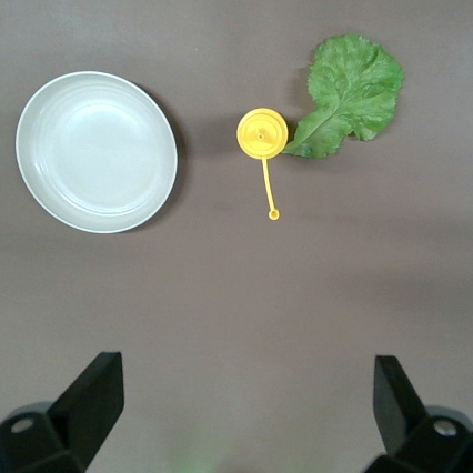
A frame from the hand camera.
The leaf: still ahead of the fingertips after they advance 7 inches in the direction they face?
Yep
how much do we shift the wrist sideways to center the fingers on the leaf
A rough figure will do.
Right 4 inches
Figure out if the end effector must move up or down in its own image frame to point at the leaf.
Up
